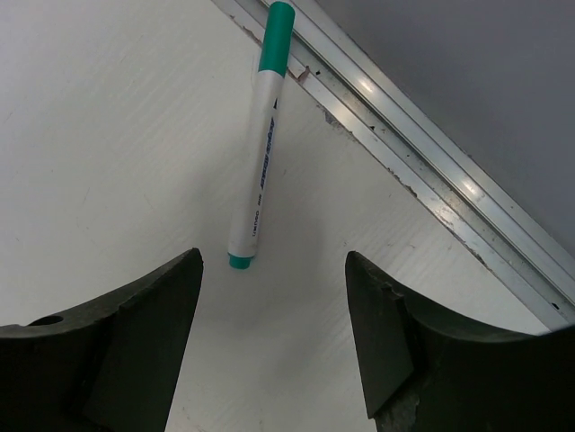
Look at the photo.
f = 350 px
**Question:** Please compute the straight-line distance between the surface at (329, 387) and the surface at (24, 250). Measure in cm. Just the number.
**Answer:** 17.2

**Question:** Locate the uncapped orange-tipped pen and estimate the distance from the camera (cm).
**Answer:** Not found

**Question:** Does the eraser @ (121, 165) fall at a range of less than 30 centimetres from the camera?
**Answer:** Not in frame

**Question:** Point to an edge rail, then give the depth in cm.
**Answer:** (431, 171), 18.4 centimetres

